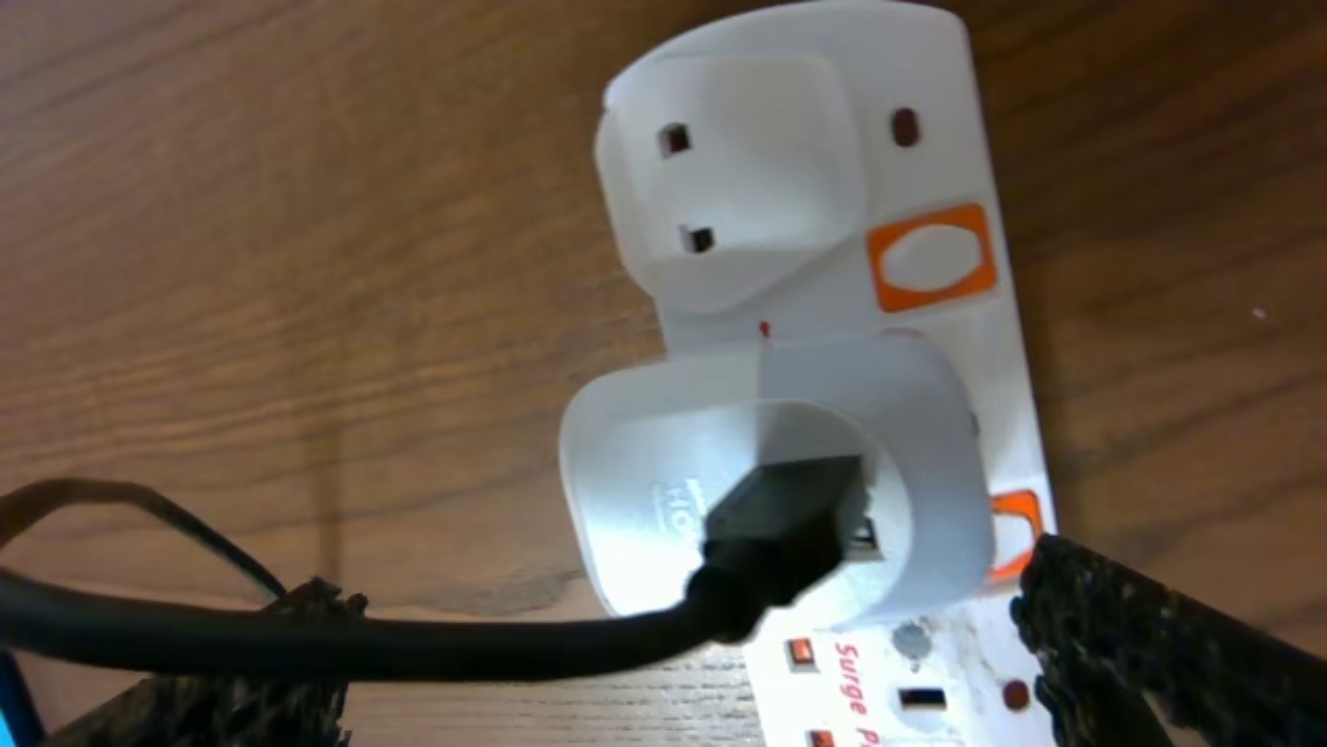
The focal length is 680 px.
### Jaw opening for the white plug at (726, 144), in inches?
Something like 1.8 inches.

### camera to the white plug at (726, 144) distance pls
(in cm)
It's about 12.3 centimetres away.

